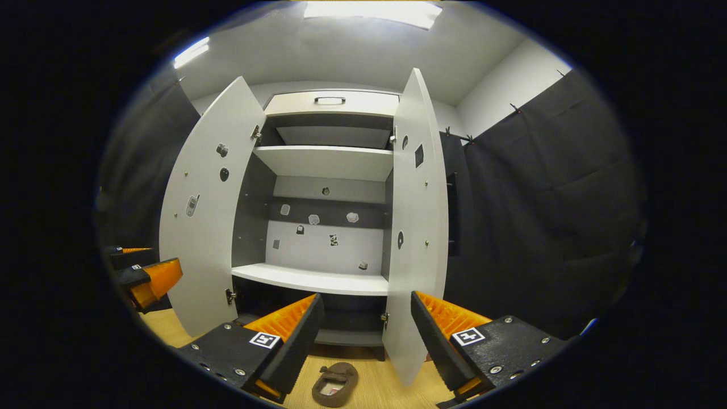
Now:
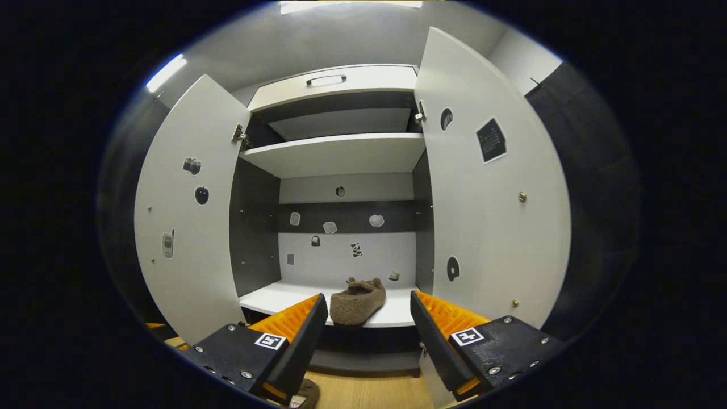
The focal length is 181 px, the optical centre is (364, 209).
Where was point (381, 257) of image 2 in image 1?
[354, 248]
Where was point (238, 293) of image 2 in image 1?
[232, 263]
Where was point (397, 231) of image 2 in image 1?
[368, 227]
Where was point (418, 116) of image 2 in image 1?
[392, 137]
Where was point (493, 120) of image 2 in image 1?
[421, 145]
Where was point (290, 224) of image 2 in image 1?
[280, 214]
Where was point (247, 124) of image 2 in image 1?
[262, 125]
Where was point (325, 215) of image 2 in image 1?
[310, 209]
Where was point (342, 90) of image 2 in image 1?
[340, 110]
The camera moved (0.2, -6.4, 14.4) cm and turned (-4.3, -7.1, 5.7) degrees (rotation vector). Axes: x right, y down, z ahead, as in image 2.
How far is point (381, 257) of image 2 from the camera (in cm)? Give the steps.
In image 1: (354, 248)
Lens distortion: too large to triangulate
Depth ≈ 62.4 cm
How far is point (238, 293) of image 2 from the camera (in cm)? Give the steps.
In image 1: (232, 263)
Lens distortion: too large to triangulate
Depth ≈ 35.6 cm
